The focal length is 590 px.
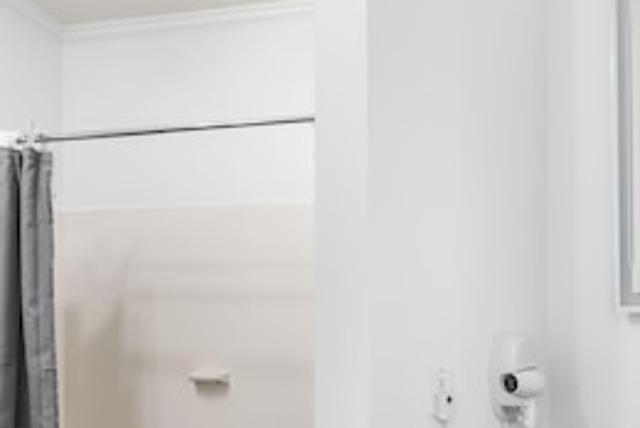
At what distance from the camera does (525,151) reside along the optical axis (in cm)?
158

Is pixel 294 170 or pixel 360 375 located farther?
pixel 294 170

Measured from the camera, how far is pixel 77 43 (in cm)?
309

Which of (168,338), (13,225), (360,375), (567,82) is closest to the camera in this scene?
(360,375)

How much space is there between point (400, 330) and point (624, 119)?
0.76 meters

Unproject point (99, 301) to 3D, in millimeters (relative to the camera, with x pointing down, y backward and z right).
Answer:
(422, -2776, -984)

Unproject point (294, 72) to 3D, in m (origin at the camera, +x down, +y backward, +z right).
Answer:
(-0.60, -2.76, -0.09)

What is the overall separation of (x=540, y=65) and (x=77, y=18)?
2239 mm

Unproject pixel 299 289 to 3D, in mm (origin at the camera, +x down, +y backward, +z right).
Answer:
(333, -2492, -72)

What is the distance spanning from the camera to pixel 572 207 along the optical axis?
154 centimetres

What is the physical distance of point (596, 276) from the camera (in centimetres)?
145

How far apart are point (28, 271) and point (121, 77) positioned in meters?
1.32

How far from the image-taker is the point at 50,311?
1970mm

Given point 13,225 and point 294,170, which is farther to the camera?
point 294,170

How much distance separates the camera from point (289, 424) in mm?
2376

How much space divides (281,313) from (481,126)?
1.30 metres

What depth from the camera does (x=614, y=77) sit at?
57.8 inches

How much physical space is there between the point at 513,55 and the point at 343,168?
1.90 feet

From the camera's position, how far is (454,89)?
1.49 metres

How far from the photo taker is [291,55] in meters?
2.77

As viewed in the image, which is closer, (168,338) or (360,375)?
(360,375)

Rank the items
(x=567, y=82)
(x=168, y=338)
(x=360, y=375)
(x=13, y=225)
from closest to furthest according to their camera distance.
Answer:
(x=360, y=375) → (x=567, y=82) → (x=13, y=225) → (x=168, y=338)

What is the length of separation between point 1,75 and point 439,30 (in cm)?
202
